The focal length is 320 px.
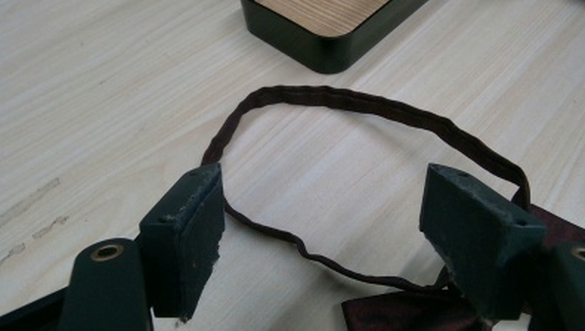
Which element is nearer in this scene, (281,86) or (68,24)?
(281,86)

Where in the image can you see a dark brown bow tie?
[402, 315]

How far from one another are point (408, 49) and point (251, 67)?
11.3 cm

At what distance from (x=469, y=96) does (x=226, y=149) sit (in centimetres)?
15.8

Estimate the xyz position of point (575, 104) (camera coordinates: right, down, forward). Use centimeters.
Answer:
(17.8, -3.9, 19.8)

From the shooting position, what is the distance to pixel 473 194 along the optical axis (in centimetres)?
7.9

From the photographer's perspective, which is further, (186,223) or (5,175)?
(5,175)

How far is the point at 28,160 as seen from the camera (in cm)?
19.6

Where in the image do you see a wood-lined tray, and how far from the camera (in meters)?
(330, 55), 0.206 meters

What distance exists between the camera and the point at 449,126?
0.553 ft

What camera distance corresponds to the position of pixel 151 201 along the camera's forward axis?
177 millimetres

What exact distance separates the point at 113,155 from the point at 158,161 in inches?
1.18

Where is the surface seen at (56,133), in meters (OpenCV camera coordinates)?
(-0.151, -0.020, 0.206)

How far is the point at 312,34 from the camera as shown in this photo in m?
0.20

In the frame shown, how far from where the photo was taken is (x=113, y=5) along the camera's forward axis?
27.6cm

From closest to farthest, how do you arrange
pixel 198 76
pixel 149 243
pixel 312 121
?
pixel 149 243 → pixel 312 121 → pixel 198 76

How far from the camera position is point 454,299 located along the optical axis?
132 mm

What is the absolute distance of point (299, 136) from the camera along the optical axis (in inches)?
7.67

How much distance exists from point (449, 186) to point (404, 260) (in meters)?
0.08
